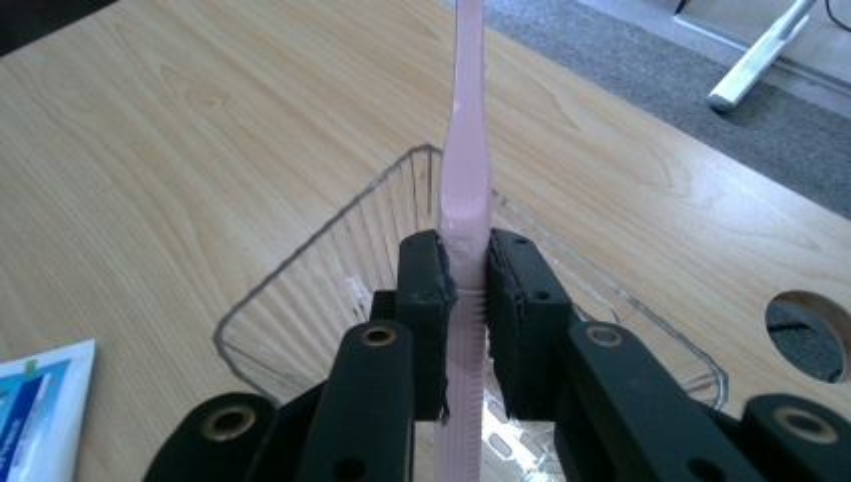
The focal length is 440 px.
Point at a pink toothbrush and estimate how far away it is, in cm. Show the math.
Position in the image: (466, 151)
Edges: (440, 240), (488, 241)
Size in the image = sqrt((488 - 440)^2 + (241 - 240)^2) = 48 px
Physical size ≈ 1.1 cm
Distance = focal length * physical size / size in the image = 440 * 1.1 / 48 = 10.1 cm
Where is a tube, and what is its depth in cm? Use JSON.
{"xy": [39, 400], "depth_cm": 20.2}
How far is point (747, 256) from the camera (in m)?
0.250
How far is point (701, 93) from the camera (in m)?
1.144
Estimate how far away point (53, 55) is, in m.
0.345
